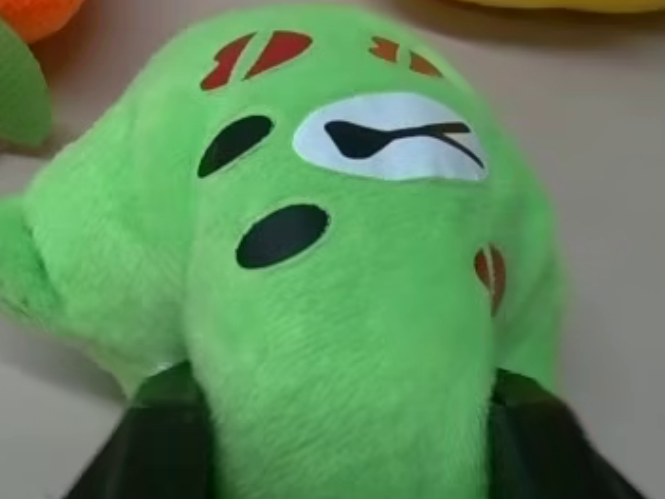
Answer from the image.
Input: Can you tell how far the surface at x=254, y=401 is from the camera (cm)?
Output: 7.5 cm
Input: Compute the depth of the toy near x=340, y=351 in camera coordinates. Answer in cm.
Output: 7.5 cm
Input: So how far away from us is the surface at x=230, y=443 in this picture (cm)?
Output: 7.4 cm
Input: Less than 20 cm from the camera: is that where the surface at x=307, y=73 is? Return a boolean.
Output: true
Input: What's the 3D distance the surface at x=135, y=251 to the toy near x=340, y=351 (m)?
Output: 0.041 m
